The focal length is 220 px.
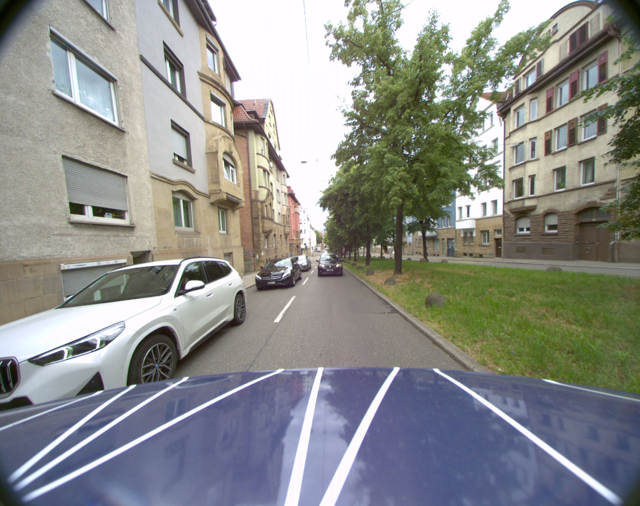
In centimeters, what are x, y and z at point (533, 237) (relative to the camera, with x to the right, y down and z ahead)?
(1885, -156, 1999)

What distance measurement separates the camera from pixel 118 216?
7.64 metres

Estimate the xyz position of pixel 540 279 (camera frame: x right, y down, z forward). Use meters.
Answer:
(8.09, 0.87, 8.27)

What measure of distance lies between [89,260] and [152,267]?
7.28ft

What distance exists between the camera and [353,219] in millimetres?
16831

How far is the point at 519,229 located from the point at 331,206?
743 inches

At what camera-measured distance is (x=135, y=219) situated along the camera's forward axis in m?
7.87

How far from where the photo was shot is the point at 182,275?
367 centimetres

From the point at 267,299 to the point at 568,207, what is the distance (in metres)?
23.0

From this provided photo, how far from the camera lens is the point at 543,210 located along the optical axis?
746 inches

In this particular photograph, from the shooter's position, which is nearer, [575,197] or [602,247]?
[602,247]

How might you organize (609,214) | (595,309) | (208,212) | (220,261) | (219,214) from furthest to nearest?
1. (219,214)
2. (220,261)
3. (208,212)
4. (609,214)
5. (595,309)

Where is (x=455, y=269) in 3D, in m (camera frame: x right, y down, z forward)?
(7.91, 0.80, 13.18)

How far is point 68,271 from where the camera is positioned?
5671 millimetres

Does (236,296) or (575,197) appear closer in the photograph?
(236,296)

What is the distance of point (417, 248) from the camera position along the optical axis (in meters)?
45.8

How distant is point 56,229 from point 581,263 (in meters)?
27.2

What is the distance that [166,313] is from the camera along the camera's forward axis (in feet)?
9.82

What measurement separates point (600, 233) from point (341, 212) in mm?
14723

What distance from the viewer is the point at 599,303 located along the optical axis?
14.9 ft

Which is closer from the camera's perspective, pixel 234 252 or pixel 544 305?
pixel 544 305

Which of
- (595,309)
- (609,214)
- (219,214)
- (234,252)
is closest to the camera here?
(595,309)

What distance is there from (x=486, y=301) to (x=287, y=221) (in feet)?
106
